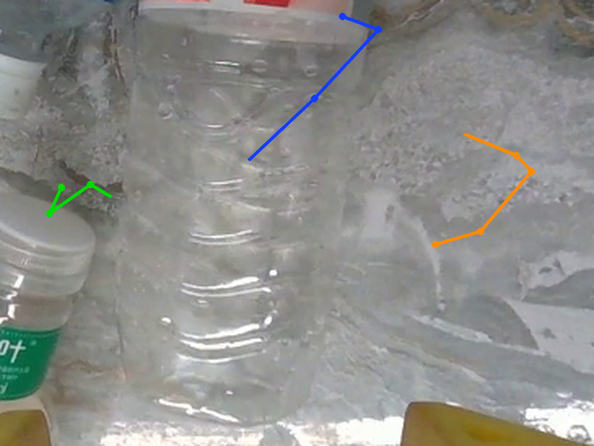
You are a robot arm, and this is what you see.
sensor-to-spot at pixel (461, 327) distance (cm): 21.2
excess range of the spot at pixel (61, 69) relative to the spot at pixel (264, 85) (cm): 6.4
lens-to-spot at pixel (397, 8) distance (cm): 19.9
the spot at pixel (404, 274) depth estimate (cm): 21.2
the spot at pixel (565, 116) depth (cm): 19.6
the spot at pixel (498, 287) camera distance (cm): 20.8
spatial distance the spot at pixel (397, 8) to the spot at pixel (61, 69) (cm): 11.9
